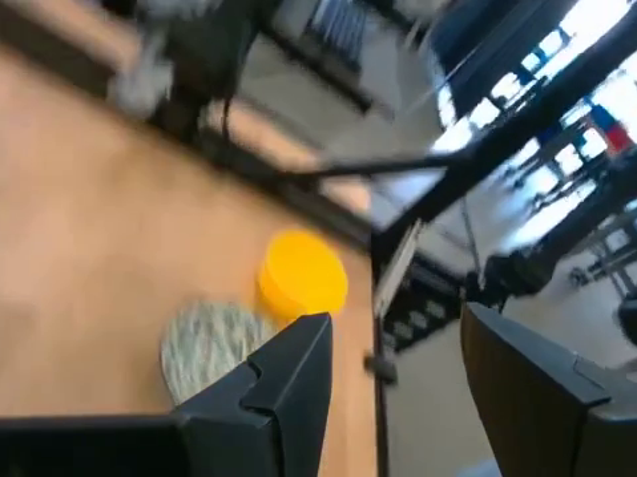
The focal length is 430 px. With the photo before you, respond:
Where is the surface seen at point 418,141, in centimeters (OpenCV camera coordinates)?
(84.7, -81.9, 358.9)

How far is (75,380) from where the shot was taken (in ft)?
1.19

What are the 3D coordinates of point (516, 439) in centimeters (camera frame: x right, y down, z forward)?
(3.6, 3.7, 7.5)

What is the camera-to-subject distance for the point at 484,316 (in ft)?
0.30

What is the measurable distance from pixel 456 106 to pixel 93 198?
4513 mm

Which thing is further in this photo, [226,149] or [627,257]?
[627,257]

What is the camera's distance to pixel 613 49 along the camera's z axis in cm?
47.7

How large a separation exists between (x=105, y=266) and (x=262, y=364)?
411 mm

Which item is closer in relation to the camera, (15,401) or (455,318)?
(15,401)

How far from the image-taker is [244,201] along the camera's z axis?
61.1 centimetres

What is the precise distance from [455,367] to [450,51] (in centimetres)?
355.2

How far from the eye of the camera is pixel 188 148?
1.986 feet

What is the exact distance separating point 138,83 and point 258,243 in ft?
0.86

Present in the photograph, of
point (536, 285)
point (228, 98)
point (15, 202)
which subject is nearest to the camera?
point (15, 202)

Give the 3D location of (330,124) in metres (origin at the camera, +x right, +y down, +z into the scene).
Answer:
(0.083, -0.731, 2.766)

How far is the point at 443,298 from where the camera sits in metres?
0.76

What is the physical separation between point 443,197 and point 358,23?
747 millimetres

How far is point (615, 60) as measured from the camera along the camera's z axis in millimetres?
481

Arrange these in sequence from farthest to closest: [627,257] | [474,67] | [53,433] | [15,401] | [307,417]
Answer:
[474,67] > [627,257] > [15,401] > [307,417] > [53,433]

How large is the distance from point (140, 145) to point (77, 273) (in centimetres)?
20.5

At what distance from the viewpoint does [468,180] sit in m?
0.61

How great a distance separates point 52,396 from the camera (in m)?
0.35

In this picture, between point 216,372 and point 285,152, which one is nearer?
point 216,372
